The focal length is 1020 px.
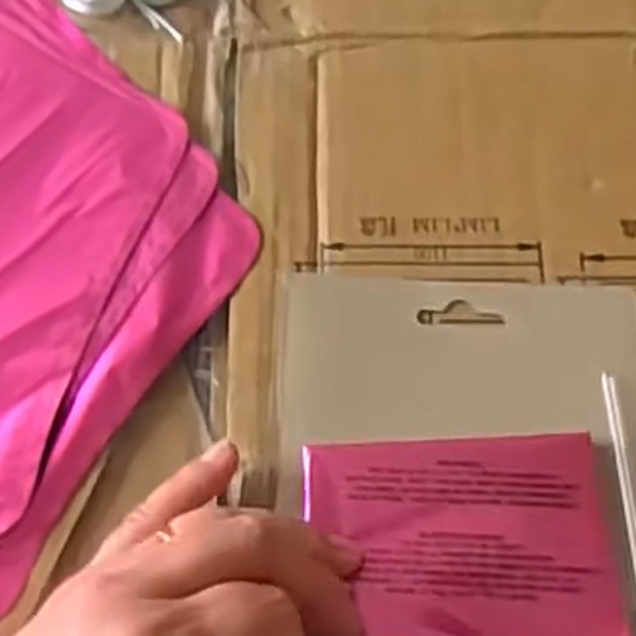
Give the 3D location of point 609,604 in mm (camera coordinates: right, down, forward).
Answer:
(84, 83, 304)

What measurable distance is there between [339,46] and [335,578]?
0.20m

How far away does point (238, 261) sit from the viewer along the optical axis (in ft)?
1.15

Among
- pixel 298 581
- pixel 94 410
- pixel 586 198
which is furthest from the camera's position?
pixel 586 198

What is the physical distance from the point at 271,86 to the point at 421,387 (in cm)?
12.9

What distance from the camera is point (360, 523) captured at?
0.31m

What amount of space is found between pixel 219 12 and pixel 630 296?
0.18 metres

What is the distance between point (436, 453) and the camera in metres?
0.32

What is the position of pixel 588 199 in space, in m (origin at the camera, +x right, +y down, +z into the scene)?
(0.092, -0.040, 0.363)

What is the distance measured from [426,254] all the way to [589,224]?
2.23 inches

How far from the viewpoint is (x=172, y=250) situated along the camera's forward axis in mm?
350

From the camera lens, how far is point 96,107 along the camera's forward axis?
1.216 feet

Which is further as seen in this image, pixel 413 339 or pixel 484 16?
pixel 484 16

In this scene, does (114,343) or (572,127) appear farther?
(572,127)

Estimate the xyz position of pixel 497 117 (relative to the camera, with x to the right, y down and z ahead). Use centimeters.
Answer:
(6.3, -7.1, 37.4)

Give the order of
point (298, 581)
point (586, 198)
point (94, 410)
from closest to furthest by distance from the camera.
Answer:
point (298, 581) → point (94, 410) → point (586, 198)

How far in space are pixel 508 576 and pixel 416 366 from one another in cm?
7.1

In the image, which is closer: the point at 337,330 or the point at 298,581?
the point at 298,581

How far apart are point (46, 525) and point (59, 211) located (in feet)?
0.36

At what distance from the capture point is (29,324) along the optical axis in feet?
1.10

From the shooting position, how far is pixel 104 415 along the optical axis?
32.5 centimetres

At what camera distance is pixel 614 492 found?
0.32 meters

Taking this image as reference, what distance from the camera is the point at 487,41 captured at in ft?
1.26
